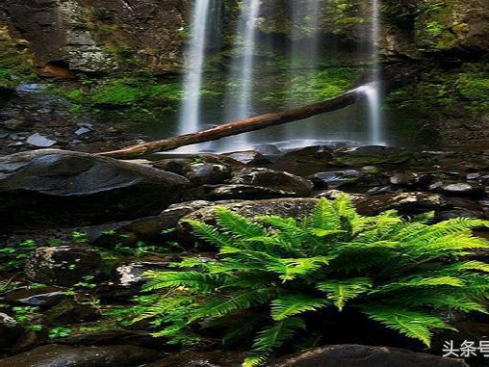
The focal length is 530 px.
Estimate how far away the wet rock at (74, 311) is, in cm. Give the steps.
Endpoints: (40, 319), (100, 312)
Actual span ≈ 32.3 cm
Apparent span = √((100 - 40)² + (319 - 312)²) = 60 px
Depth = focal length · actual span / apparent span = 530 · 32.3 / 60 = 285.3 cm
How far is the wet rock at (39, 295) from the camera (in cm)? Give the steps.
Endpoints: (0, 295), (70, 295)
Actual span ≈ 41.7 cm
Apparent span = 70 - 0 = 70 px
Depth = focal length · actual span / apparent span = 530 · 41.7 / 70 = 315.7 cm
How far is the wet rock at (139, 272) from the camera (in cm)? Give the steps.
Endpoints: (116, 275), (168, 265)
Actual span ≈ 35.0 cm
Apparent span = √((168 - 116)² + (275 - 265)²) = 53 px
Depth = focal length · actual span / apparent span = 530 · 35.0 / 53 = 350.0 cm
